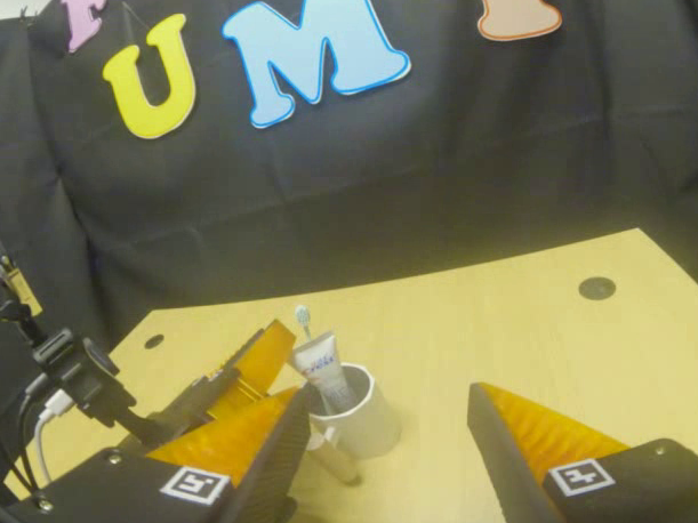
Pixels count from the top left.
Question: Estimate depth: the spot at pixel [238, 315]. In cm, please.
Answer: 70.5 centimetres

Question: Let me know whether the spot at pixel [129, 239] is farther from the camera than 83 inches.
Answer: Nope

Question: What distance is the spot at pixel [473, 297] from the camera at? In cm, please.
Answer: 50.5 centimetres

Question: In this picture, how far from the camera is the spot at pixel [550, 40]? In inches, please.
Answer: 17.1 inches

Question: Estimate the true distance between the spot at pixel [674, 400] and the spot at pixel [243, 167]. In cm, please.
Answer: 83.6 centimetres

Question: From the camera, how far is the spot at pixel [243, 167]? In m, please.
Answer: 0.743 metres

